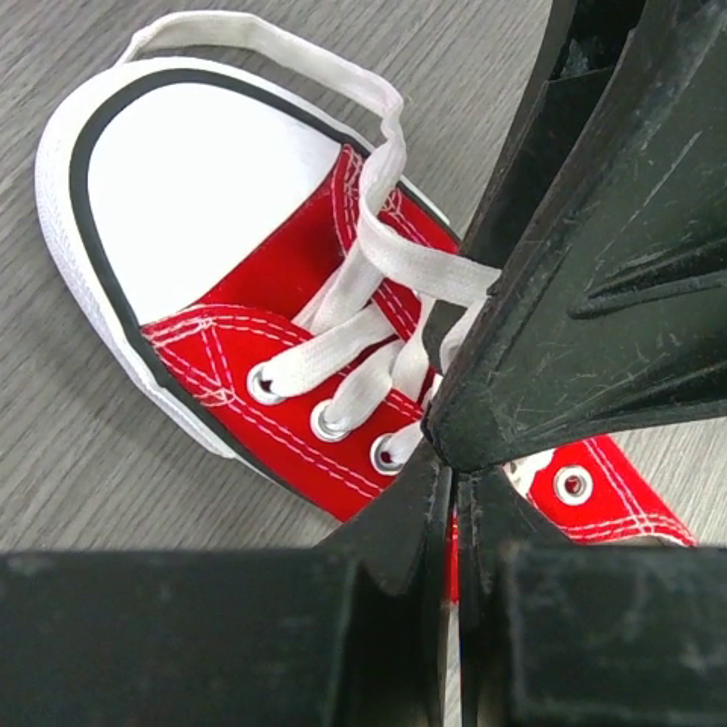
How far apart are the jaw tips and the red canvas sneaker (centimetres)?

6.3 cm

